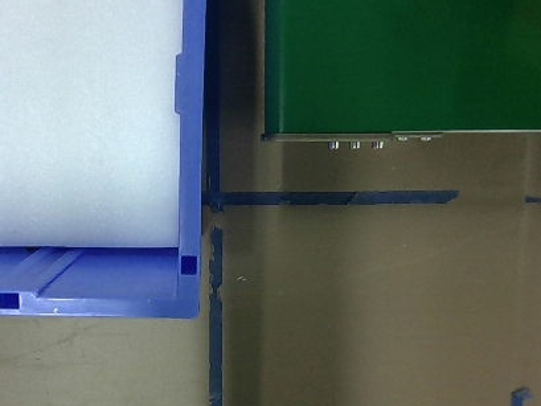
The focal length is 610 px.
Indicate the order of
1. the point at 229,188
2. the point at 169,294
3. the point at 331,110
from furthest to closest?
1. the point at 229,188
2. the point at 331,110
3. the point at 169,294

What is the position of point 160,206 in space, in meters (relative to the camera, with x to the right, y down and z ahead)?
(-0.077, 0.003, 0.426)

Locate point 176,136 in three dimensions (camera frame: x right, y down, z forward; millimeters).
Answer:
(-65, -46, 422)

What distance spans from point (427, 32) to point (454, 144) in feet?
0.36

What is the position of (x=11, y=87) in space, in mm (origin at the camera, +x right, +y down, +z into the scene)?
(-177, -79, 407)

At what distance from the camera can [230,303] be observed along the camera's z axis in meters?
0.48

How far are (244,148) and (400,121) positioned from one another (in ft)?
0.40

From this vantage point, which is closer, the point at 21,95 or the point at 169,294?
the point at 169,294

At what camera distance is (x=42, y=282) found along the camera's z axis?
1.132 feet

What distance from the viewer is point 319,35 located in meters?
0.39

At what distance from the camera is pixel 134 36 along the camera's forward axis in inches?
16.29

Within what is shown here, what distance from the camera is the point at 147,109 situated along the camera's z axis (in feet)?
1.37

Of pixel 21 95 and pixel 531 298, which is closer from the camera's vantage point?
pixel 21 95

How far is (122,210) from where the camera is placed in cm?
42.2

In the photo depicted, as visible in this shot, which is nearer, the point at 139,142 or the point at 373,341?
the point at 139,142

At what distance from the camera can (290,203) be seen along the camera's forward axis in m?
0.47

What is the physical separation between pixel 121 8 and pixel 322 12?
135 millimetres

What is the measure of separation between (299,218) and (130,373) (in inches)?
7.14

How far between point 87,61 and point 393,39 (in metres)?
0.20

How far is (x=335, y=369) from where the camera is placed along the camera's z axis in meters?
0.49

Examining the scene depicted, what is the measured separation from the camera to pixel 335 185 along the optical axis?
18.70 inches

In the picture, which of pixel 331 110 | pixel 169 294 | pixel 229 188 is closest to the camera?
pixel 169 294

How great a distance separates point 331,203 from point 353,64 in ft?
0.39
